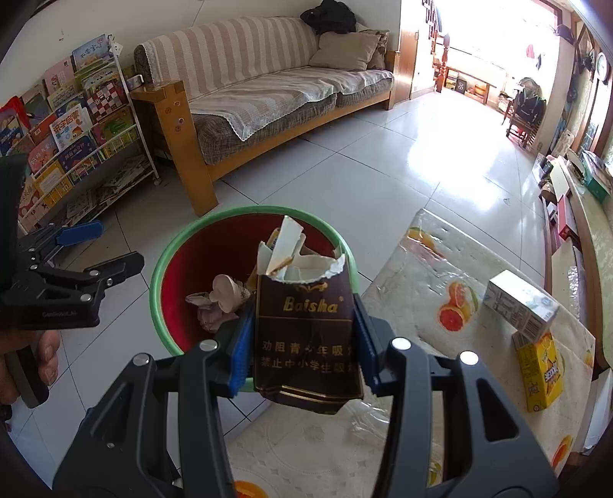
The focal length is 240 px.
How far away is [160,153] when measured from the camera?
1226mm

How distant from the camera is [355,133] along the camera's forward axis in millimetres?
1469

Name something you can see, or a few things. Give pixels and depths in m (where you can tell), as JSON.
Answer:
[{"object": "yellow drink box", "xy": [538, 370]}, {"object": "fruit-print cloth", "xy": [441, 276], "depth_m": 0.282}, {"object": "torn brown Baisha cigarette pack", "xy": [307, 337], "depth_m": 0.094}, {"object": "white carton", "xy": [519, 301]}]

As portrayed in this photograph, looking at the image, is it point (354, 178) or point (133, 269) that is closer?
point (133, 269)

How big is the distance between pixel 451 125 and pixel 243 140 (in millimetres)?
2003

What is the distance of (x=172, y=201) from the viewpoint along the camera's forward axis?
3.512 feet

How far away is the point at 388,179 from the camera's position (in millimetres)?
1141

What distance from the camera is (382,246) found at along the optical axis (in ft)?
2.863

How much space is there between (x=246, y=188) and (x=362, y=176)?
1.906 ft

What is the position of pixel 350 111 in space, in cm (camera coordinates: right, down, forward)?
(31.1, -87.9, 142.1)

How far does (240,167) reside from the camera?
4.005 ft

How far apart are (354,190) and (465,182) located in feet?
2.479

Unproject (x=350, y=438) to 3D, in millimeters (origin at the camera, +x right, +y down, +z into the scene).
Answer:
(45, 196, 167)

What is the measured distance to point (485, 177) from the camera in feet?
3.976

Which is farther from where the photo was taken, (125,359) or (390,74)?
(390,74)

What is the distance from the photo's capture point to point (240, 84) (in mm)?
1176

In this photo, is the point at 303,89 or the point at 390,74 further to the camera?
the point at 390,74

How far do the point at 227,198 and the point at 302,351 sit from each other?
3.493 ft
